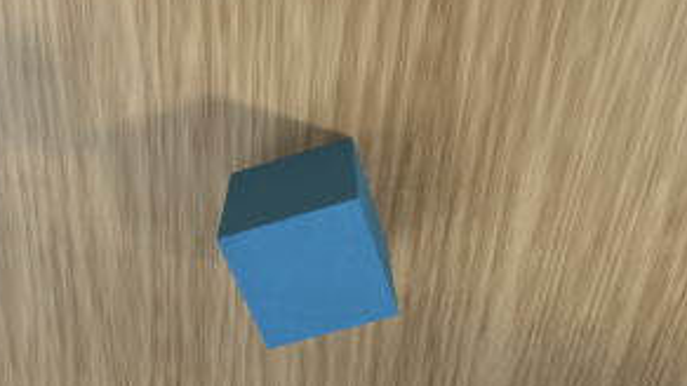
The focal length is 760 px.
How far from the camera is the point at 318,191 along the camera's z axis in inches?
6.44

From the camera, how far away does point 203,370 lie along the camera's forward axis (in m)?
0.216

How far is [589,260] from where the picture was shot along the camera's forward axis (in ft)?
0.664

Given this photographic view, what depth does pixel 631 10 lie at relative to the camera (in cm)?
17.2

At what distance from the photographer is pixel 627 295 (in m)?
0.208

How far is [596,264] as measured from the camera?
0.203m

